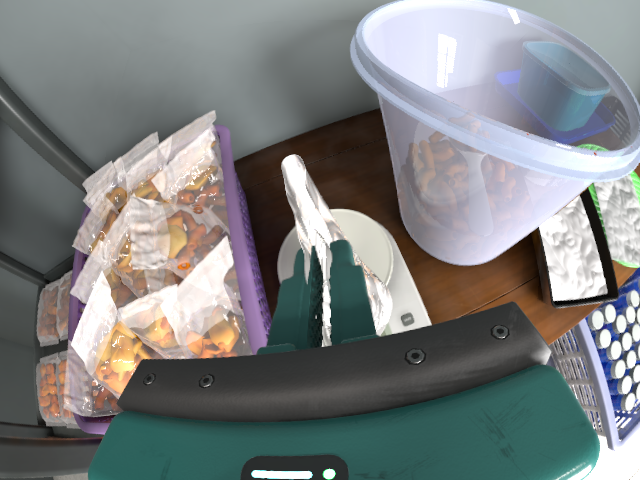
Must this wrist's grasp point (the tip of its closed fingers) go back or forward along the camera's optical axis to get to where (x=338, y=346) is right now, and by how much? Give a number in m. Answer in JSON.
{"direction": "back", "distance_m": 0.089}

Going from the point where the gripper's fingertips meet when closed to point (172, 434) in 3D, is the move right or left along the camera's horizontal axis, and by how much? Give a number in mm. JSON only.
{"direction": "left", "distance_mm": 36}

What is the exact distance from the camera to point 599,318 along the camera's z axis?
30.9 centimetres

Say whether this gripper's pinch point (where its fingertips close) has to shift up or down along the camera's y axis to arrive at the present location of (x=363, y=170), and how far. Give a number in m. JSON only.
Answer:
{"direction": "up", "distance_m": 0.108}

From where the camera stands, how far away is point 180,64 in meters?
0.278

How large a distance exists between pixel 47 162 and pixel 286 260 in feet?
1.419

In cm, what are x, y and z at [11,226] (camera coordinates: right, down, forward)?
(-65.4, -2.9, 33.2)

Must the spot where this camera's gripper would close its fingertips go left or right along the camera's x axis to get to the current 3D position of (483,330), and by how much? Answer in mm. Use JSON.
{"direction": "right", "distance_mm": 34}

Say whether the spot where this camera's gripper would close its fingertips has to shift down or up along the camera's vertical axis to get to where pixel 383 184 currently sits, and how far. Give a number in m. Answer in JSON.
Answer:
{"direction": "up", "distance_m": 0.085}

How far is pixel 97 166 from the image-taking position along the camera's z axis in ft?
1.137

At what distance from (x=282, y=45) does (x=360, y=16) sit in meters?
0.113

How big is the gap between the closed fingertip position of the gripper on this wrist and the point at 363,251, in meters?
0.146

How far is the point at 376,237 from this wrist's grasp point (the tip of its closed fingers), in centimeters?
15.5

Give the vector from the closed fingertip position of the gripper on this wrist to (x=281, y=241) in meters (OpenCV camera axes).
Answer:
(-0.053, -0.008, 0.207)

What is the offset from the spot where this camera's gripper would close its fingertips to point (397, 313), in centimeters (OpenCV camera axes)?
(7.5, 6.4, 11.7)

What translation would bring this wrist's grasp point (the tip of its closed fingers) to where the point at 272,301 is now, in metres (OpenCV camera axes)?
(-0.060, 0.063, 0.173)

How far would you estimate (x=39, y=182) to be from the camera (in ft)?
1.004

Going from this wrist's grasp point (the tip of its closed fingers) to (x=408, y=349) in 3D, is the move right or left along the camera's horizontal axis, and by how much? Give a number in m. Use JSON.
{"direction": "right", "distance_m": 0.016}

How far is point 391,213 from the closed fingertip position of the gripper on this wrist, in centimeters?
21.5

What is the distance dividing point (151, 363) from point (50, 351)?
719 millimetres
